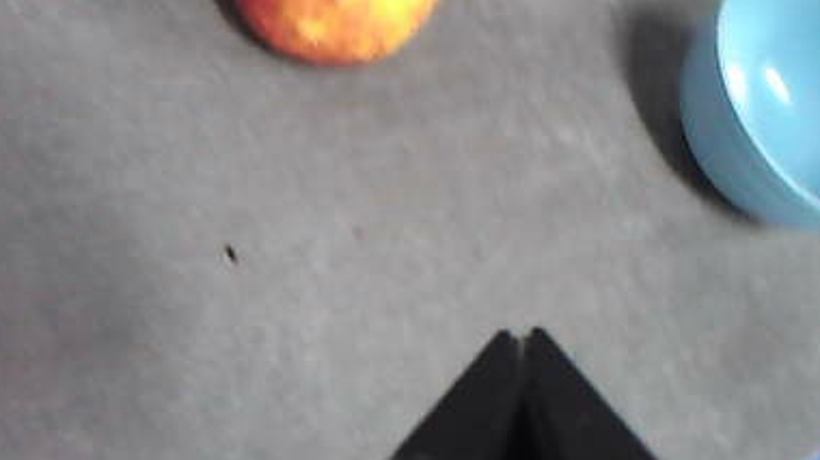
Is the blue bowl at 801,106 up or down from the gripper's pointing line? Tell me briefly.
You'd move down.
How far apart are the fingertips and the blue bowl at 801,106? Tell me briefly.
38.1 cm away.
